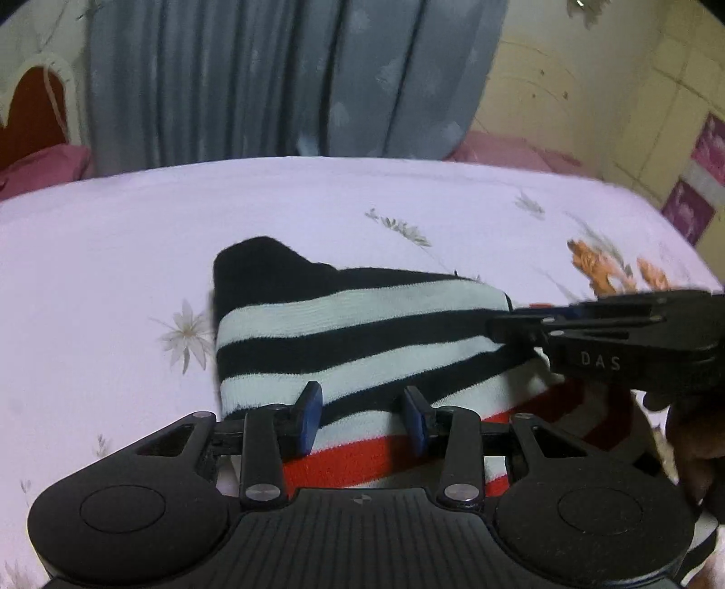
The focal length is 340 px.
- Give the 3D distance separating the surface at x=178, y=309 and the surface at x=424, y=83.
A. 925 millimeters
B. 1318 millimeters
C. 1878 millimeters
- B
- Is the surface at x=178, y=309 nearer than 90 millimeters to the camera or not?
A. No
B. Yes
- A
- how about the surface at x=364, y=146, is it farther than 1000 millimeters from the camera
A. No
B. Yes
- B
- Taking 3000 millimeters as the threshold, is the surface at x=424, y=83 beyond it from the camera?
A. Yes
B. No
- B
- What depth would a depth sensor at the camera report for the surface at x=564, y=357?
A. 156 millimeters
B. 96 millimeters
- A
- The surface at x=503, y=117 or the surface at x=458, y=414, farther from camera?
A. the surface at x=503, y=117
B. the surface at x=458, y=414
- A
